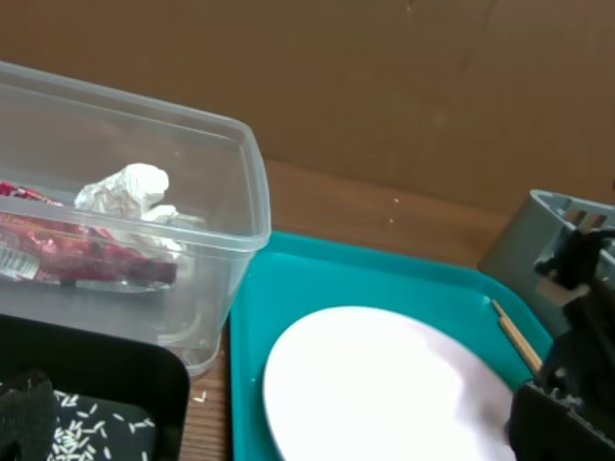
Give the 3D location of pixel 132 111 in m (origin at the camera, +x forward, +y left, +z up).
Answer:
(0.373, 0.140, 0.095)

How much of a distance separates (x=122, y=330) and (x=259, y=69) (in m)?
0.390

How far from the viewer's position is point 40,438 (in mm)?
87

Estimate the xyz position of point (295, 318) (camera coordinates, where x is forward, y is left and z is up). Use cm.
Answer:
(37.7, 1.1, -6.9)

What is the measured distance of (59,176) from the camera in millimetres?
395

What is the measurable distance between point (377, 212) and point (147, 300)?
1.269 ft

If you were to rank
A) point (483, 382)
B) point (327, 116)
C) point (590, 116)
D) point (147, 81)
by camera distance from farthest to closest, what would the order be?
point (590, 116) → point (327, 116) → point (147, 81) → point (483, 382)

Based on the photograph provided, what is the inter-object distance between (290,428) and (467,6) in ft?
1.681

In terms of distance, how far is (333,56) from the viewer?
1.863 ft

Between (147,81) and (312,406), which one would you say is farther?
(147,81)

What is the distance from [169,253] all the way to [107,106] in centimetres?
18.8

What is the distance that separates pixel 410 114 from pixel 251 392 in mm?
446

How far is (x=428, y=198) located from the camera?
2.268 feet

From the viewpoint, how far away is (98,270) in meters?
0.241

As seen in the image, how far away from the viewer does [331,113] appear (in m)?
0.607

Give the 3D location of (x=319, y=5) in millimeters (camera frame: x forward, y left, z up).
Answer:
(534, -13, 254)

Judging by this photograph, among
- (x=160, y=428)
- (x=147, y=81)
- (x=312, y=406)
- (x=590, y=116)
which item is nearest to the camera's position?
(x=160, y=428)

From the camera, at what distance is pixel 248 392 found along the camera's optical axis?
0.298m

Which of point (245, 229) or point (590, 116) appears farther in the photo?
point (590, 116)

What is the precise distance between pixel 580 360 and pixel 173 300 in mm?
233

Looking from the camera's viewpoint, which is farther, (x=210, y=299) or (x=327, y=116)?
(x=327, y=116)

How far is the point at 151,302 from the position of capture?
0.851 ft

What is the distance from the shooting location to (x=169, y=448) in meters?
0.232
